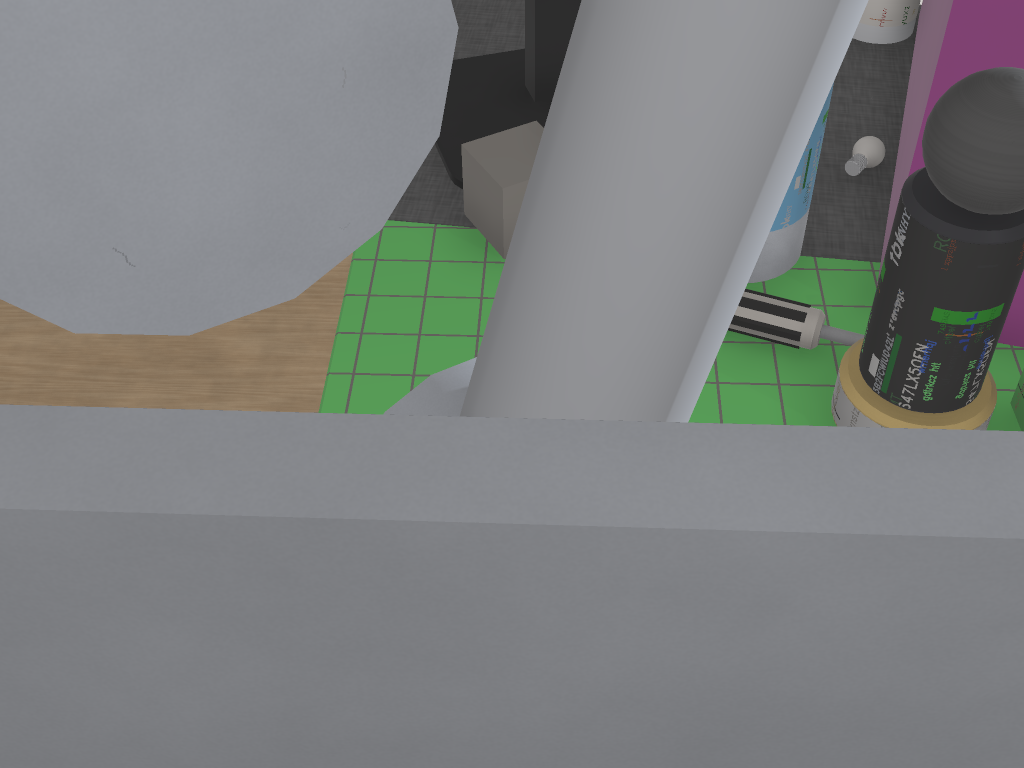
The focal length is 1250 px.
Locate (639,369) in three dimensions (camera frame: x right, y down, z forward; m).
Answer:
(0.041, -0.005, 0.399)

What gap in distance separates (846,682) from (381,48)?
138 mm

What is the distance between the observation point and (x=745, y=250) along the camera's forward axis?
0.386 meters

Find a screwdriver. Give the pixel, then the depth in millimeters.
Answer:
[785,322], 744 millimeters

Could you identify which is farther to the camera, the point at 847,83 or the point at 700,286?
the point at 847,83

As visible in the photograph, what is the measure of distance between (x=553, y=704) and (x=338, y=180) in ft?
0.361

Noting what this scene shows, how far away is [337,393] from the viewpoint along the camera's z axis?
2.412 ft

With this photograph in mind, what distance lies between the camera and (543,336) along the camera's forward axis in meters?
0.402

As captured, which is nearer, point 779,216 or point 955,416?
point 955,416

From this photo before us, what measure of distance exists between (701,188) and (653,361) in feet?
0.204

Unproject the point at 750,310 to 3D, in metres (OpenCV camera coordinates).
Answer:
(0.143, -0.044, 0.750)

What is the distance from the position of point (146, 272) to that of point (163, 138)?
0.028 meters

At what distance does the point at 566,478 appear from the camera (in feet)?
0.579

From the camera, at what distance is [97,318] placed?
23.8 centimetres

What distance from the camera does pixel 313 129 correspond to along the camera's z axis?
0.777 ft

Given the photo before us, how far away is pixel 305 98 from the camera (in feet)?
0.760

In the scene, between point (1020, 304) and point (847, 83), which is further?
point (847, 83)

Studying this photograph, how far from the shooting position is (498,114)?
0.927m

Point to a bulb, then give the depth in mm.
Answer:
(865, 155), 873 mm
